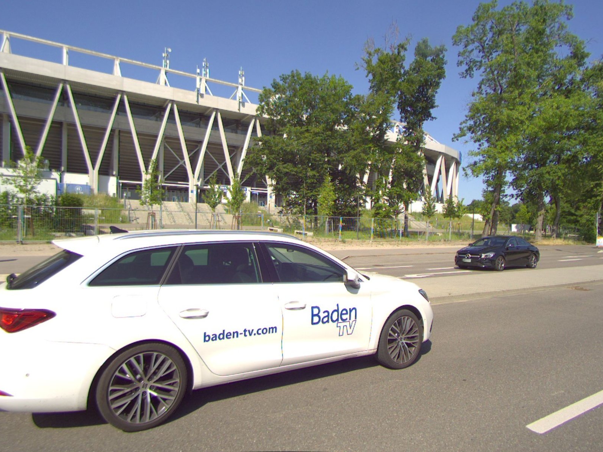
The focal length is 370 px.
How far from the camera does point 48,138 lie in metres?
64.7

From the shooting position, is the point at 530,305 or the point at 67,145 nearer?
the point at 530,305

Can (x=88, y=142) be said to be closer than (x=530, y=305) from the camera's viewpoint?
No

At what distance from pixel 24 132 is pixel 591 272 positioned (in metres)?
77.6

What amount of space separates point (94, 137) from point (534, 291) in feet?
246

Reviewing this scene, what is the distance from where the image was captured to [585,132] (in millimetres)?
35839

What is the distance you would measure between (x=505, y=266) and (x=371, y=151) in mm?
24453

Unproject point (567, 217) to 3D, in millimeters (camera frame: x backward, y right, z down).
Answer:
(-76186, 53031, -1619)

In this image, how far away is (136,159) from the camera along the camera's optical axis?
248ft

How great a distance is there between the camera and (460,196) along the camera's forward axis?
200 ft

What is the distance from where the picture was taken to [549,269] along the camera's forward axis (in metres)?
13.2

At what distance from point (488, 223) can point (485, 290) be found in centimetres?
3243

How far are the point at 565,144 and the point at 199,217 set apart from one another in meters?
46.7

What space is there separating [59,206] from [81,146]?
37.5m

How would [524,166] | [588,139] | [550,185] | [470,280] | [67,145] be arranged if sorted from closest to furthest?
[470,280] < [588,139] < [550,185] < [524,166] < [67,145]

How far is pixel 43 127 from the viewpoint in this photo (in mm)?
53511

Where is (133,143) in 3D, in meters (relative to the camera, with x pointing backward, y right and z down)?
(-71.75, -33.02, -15.54)

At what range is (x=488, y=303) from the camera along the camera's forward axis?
758cm

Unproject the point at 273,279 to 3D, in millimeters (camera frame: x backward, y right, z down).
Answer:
(-3374, -257, 472)

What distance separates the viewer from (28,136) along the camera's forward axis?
63.1 metres

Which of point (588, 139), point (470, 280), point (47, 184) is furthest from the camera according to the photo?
point (588, 139)

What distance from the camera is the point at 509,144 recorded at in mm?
31202

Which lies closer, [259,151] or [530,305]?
[530,305]
